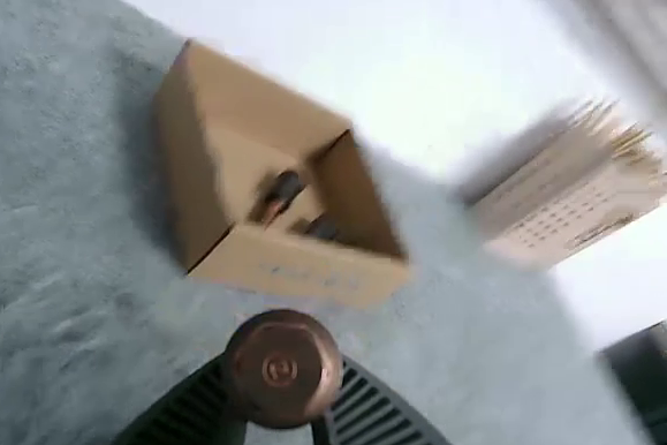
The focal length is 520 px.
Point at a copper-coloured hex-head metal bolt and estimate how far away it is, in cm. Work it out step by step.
Pixel: (281, 368)
Endpoints: (222, 369), (341, 369)
Size in pixels = 341 - 222 = 119 px
True size ≈ 2.3 cm
Depth = focal length · true size / size in pixels = 520 · 2.3 / 119 = 10.1 cm
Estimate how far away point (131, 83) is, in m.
0.350
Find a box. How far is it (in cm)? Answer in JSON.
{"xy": [233, 127], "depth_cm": 39.2}
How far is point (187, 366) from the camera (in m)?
0.250
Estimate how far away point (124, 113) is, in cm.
32.7
